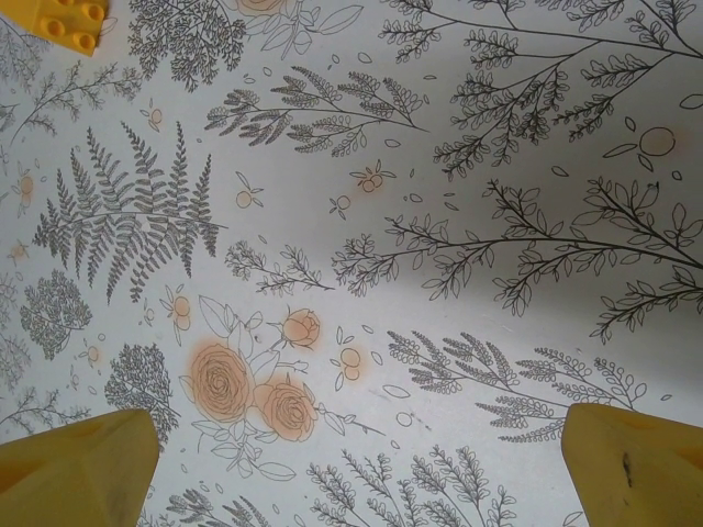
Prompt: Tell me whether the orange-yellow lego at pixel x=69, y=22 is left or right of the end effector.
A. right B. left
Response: B

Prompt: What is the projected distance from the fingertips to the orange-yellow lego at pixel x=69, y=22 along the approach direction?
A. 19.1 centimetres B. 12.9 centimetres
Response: A

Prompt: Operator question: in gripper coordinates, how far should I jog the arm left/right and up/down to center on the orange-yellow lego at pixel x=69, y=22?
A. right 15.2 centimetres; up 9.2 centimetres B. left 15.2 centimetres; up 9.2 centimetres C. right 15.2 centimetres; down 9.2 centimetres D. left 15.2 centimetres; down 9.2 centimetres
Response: B

